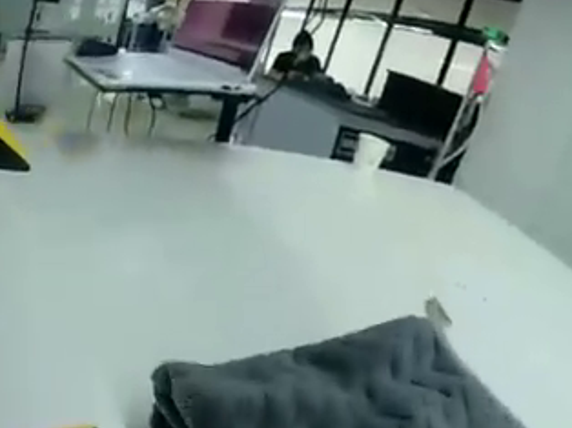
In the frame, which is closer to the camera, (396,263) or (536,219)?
(396,263)

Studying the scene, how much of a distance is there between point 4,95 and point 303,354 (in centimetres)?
409.8

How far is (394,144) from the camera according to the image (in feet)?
8.629

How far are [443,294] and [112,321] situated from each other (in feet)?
1.243

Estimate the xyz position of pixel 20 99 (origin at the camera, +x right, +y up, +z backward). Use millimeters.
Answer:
(-2518, 1188, -2948)

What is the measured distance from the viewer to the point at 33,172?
42.5cm

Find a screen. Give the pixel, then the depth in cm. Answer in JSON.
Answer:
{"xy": [234, 10], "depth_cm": 64.2}

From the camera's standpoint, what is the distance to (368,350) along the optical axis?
21.2cm

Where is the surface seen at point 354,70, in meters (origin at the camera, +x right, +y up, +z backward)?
(0.879, 1.907, -4.768)

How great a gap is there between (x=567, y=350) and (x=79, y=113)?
3934 millimetres

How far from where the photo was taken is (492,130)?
250.7 cm

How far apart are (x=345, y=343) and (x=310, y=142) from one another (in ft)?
7.593

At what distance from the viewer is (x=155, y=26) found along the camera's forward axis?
4.227m

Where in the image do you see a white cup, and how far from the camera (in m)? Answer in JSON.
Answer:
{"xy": [370, 150], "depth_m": 0.830}

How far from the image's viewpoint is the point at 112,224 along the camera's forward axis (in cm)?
36.8

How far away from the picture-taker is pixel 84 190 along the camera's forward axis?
1.376ft

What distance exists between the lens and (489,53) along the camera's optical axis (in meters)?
2.398

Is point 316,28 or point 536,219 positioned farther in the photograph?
point 316,28

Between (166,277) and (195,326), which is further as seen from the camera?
(166,277)
